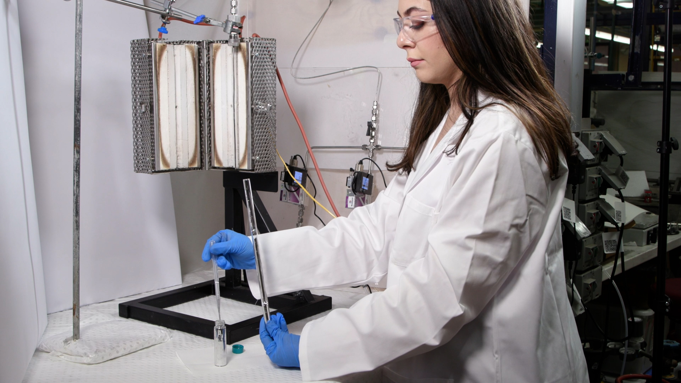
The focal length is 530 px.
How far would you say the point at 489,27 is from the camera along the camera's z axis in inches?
38.0

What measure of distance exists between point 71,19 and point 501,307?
1.27m

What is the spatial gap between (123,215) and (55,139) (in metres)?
0.27

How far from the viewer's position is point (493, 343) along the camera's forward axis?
3.08ft

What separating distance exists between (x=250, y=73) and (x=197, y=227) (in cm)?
77

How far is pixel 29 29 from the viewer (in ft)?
4.33

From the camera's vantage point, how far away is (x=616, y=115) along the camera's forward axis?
121 inches

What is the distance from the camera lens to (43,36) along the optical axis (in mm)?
1348

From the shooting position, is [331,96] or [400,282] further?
[331,96]

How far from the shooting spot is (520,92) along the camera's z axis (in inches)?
38.6

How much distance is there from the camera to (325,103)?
1.84 meters

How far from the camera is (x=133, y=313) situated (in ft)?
4.41

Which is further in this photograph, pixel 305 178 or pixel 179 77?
pixel 305 178

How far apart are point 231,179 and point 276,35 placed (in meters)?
0.65

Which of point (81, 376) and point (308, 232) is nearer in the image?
point (81, 376)

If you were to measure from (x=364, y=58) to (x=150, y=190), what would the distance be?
801 mm

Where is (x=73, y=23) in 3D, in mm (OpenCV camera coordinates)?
(-704, -443, 1406)

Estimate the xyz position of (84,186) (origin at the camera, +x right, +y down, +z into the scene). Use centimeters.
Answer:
(-69, -1, 143)

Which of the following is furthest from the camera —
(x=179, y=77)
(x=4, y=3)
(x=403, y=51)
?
(x=403, y=51)

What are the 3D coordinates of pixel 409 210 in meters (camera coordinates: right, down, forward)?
(0.14, 0.04, 1.05)

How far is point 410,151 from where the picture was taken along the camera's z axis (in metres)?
1.26

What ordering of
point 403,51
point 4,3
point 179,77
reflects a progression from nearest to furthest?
point 4,3
point 179,77
point 403,51

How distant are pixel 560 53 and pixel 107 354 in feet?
5.15
